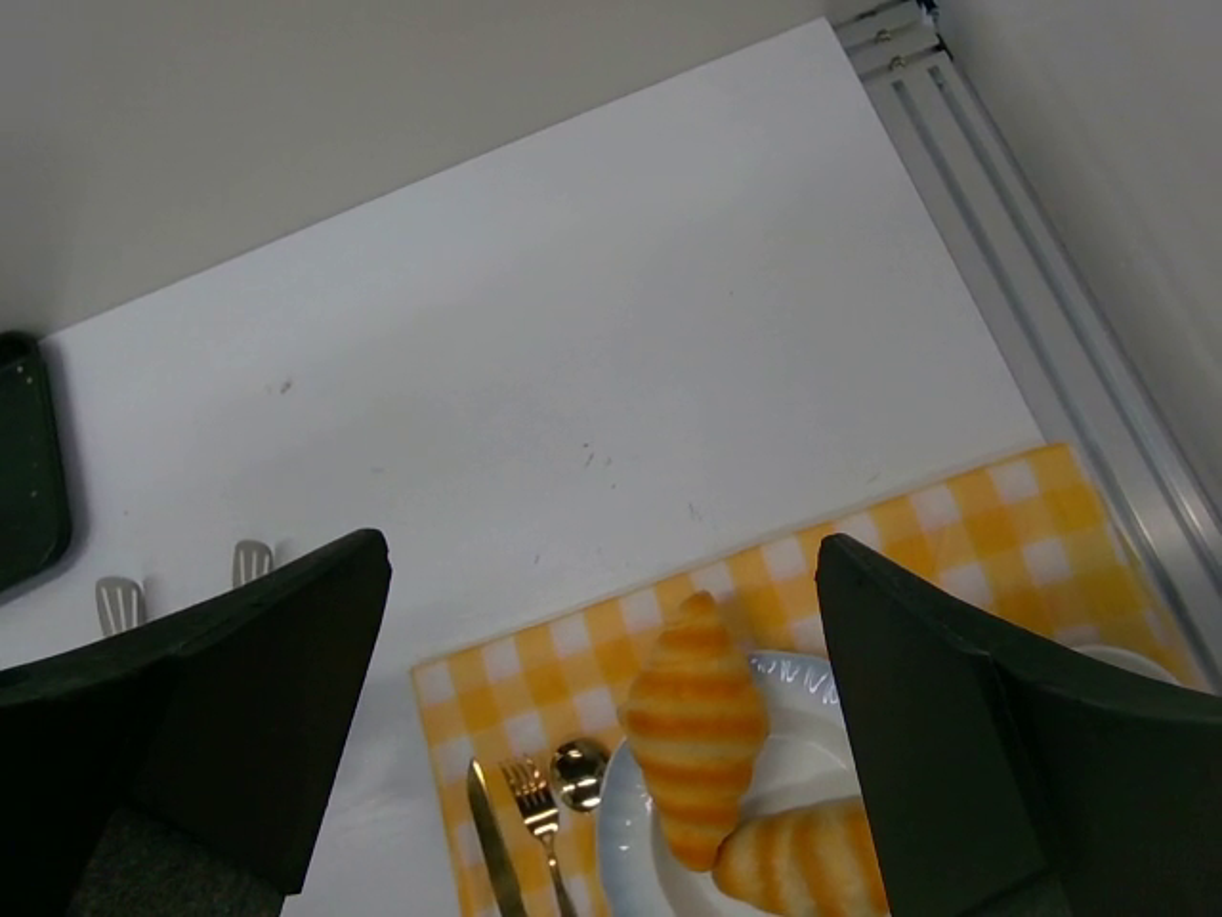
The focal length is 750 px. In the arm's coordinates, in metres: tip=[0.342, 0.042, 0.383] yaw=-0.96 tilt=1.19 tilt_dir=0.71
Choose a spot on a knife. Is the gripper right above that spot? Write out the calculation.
Knife: at (499, 860)
Where the gripper would land: (752, 646)
Offset right in the image ≈ -0.167 m
Offset up in the image ≈ -0.132 m
Image right, in the arm's axes = (cos(yaw), sin(yaw)) = (cos(-0.96), sin(-0.96)) = (0.574, -0.819)
Image up, in the arm's axes = (-sin(yaw), cos(yaw)) = (0.819, 0.574)
Move = offset right · image right + offset up · image up = -0.167 · (0.574, -0.819) + (-0.132) · (0.819, 0.574) = (-0.204, 0.061) m
Target = tip + move = (0.342, 0.042) + (-0.204, 0.061) = (0.138, 0.103) m
Length of the move = √((-0.204)² + 0.061²) = 0.213 m
Lined up (within 0.02 m)? 0.213 ≥ 0.02, so no
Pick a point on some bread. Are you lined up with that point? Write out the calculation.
Bread: at (694, 715)
Where the gripper would land: (752, 646)
Offset right in the image ≈ -0.026 m
Offset up in the image ≈ -0.039 m
Image right, in the arm's axes = (cos(yaw), sin(yaw)) = (cos(-0.96), sin(-0.96)) = (0.574, -0.819)
Image up, in the arm's axes = (-sin(yaw), cos(yaw)) = (0.819, 0.574)
Move = offset right · image right + offset up · image up = -0.026 · (0.574, -0.819) + (-0.039) · (0.819, 0.574) = (-0.047, -0.001) m
Target = tip + move = (0.342, 0.042) + (-0.047, -0.001) = (0.295, 0.041) m
Length of the move = √((-0.047)² + (-0.001)²) = 0.047 m
Lined up (within 0.02 m)? 0.047 ≥ 0.02, so no
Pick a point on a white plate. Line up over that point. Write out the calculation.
White plate: at (804, 765)
Where the gripper would land: (752, 646)
Offset right in the image ≈ 0.028 m
Offset up in the image ≈ -0.070 m
Image right, in the arm's axes = (cos(yaw), sin(yaw)) = (cos(-0.96), sin(-0.96)) = (0.574, -0.819)
Image up, in the arm's axes = (-sin(yaw), cos(yaw)) = (0.819, 0.574)
Move = offset right · image right + offset up · image up = 0.028 · (0.574, -0.819) + (-0.070) · (0.819, 0.574) = (-0.041, -0.063) m
Target = tip + move = (0.342, 0.042) + (-0.041, -0.063) = (0.301, -0.021) m
Length of the move = √((-0.041)² + (-0.063)²) = 0.075 m
Lined up already (within 0.02 m)? 0.075 ≥ 0.02, so no
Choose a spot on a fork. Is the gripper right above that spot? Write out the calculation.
Fork: at (524, 774)
Where the gripper would land: (752, 646)
Offset right in the image ≈ -0.151 m
Offset up in the image ≈ -0.080 m
Image right, in the arm's axes = (cos(yaw), sin(yaw)) = (cos(-0.96), sin(-0.96)) = (0.574, -0.819)
Image up, in the arm's axes = (-sin(yaw), cos(yaw)) = (0.819, 0.574)
Move = offset right · image right + offset up · image up = -0.151 · (0.574, -0.819) + (-0.080) · (0.819, 0.574) = (-0.152, 0.078) m
Target = tip + move = (0.342, 0.042) + (-0.152, 0.078) = (0.190, 0.120) m
Length of the move = √((-0.152)² + 0.078²) = 0.171 m
Lined up (within 0.02 m)? 0.171 ≥ 0.02, so no
